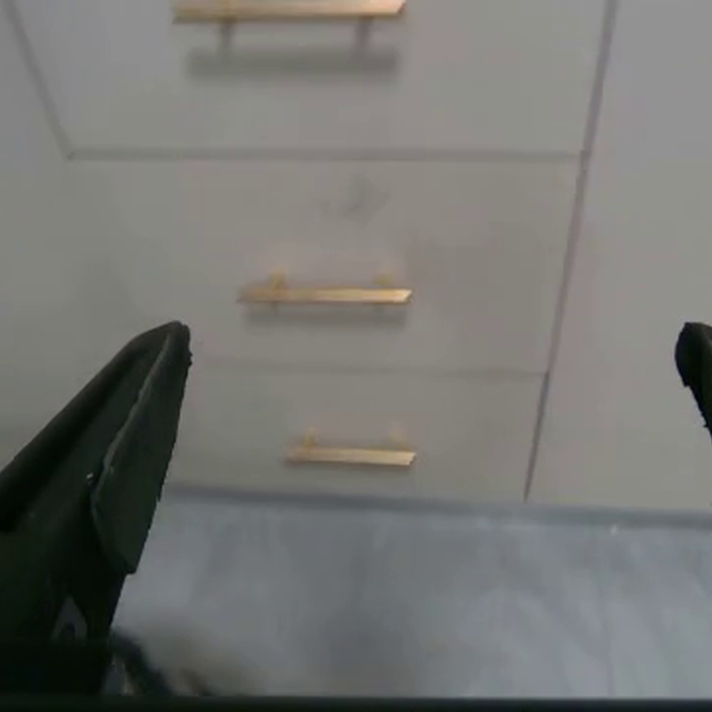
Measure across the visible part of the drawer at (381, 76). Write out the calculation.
True size ≈ 39.8 cm
Opposite edges: (42, 76), (592, 76)
Apparent size = 592 - 42 = 550 px
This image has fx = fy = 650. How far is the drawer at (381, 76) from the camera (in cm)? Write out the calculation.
Depth = focal length × true size / apparent size = 650 × 39.8 / 550 = 47.0 cm
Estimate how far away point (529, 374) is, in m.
0.645
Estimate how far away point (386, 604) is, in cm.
79.1
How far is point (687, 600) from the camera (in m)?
0.789
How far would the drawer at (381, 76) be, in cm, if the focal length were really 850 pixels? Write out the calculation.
Depth = focal length × true size / apparent size = 850 × 39.8 / 550 = 61.5 cm
